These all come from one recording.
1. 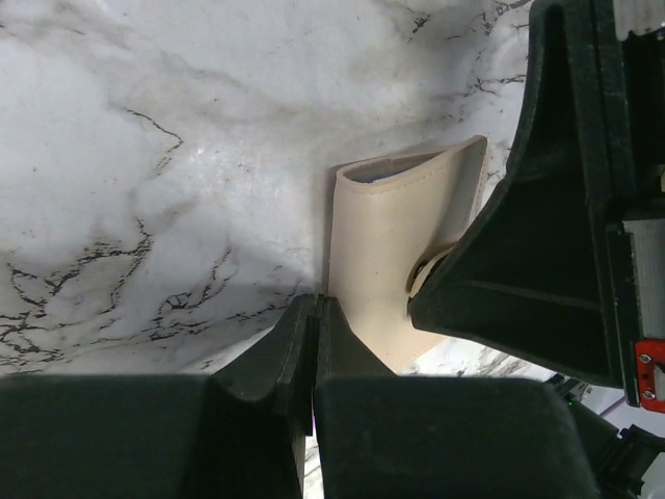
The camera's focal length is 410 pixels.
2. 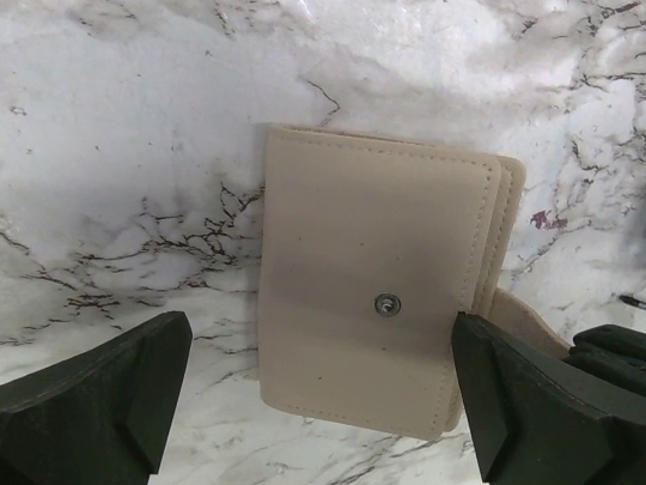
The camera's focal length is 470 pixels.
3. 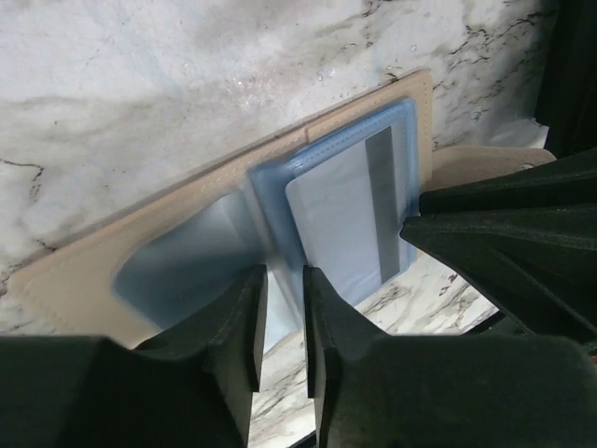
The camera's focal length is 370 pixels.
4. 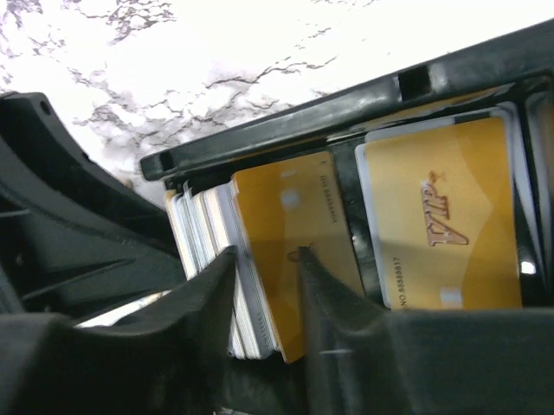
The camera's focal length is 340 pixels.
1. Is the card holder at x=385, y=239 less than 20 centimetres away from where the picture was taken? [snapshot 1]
yes
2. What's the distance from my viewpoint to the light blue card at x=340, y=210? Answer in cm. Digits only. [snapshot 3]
14.7
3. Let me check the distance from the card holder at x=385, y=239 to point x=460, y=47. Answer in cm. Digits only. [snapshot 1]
7.3
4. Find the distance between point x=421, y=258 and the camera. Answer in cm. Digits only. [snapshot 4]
13.2
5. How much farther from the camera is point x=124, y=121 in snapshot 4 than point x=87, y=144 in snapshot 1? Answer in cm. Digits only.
16.4
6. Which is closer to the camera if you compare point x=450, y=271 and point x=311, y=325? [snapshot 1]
point x=311, y=325
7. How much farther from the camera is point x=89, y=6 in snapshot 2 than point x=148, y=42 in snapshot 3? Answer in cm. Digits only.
3.3
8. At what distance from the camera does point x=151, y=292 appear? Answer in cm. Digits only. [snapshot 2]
16.1
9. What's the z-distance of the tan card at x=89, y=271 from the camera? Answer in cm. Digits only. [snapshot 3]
11.7
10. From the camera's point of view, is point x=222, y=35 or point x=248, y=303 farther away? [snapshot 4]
point x=222, y=35
